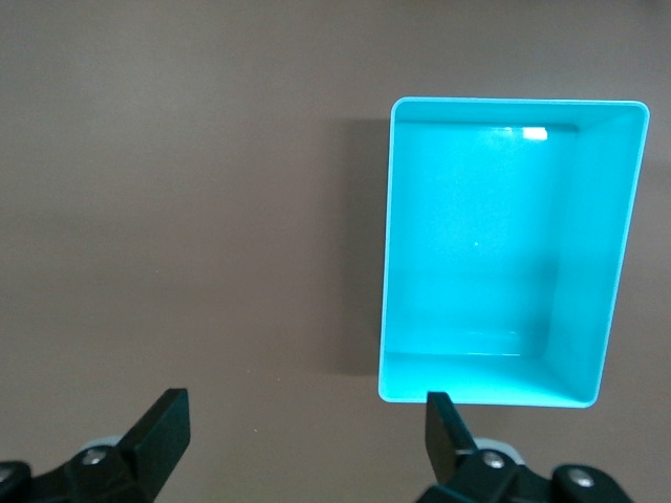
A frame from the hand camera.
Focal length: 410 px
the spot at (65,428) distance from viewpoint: 58.7 centimeters
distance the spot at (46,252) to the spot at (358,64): 46.2 centimeters
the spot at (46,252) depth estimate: 52.6 centimeters
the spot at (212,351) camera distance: 55.1 centimeters
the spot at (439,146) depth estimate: 47.9 centimeters
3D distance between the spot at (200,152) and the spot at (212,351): 26.3 centimeters
